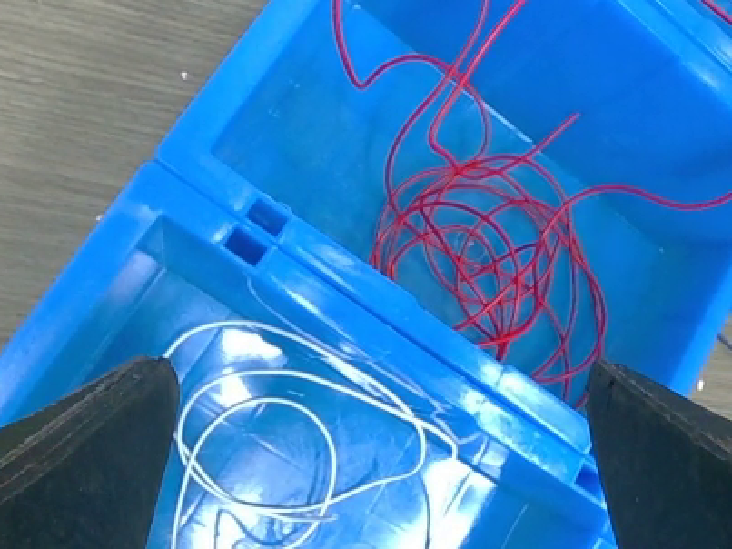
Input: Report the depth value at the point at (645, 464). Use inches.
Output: 4.5in
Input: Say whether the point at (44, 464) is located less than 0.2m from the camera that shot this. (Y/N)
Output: Y
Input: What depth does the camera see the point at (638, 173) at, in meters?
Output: 0.329m
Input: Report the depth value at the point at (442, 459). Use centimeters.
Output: 32.7cm
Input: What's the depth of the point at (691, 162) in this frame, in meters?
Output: 0.300m
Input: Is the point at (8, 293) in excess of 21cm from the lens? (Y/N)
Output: Y
